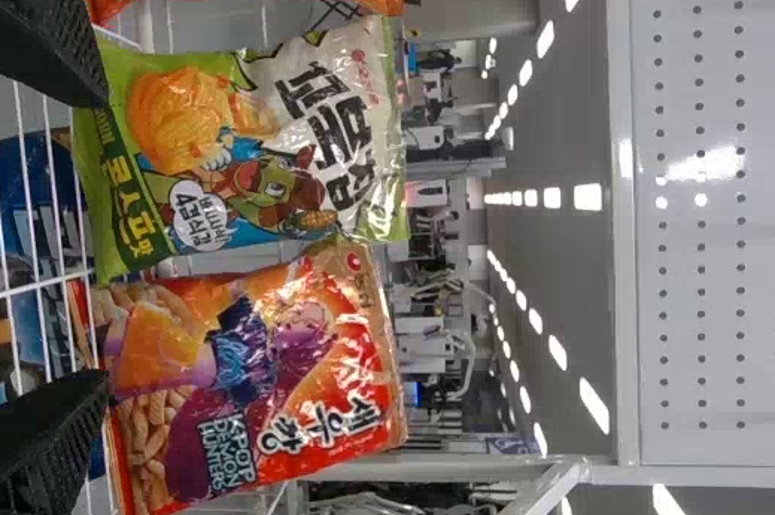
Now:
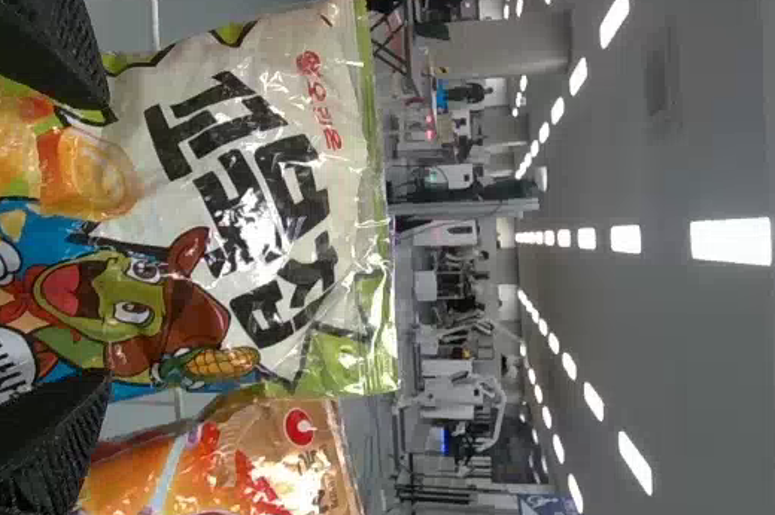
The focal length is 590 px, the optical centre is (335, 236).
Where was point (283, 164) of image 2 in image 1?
[349, 112]
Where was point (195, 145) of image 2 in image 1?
[305, 101]
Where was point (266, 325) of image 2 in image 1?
[341, 198]
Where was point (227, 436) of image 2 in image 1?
[317, 263]
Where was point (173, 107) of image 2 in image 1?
[290, 81]
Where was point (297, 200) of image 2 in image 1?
[356, 131]
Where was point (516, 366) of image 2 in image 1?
[485, 322]
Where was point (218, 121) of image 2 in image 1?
[314, 88]
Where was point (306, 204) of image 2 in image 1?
[361, 134]
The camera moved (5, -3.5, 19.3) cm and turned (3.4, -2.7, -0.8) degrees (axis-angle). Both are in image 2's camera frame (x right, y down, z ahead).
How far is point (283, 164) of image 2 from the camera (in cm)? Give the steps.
In image 1: (349, 112)
Lens distortion: small
With the camera's turn undone = (349, 112) rotated by (-3.4, 2.7, 0.8) degrees = (378, 148)
Parallax in x = 378 - 283 = 95 px
Pixels from centre = 378 - 335 = 43 px
Depth = (focal length * move right - pixels from centre * move ahead) / parallax = (590 * 5 - 43 * 19.3) / 95 = (2950 - 829.9) / 95 = 2120.1 / 95 = 22.3 cm
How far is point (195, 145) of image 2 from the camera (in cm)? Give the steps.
In image 1: (305, 101)
Lens distortion: small
With the camera's turn undone = (305, 101) rotated by (-3.4, 2.7, 0.8) degrees = (335, 137)
Parallax in x = 335 - 195 = 140 px
Pixels from centre = 335 - 335 = 0 px
Depth = (focal length * move right - pixels from centre * move ahead) / parallax = (590 * 5 - 0 * 19.3) / 140 = (2950 - 0) / 140 = 2950 / 140 = 21.1 cm
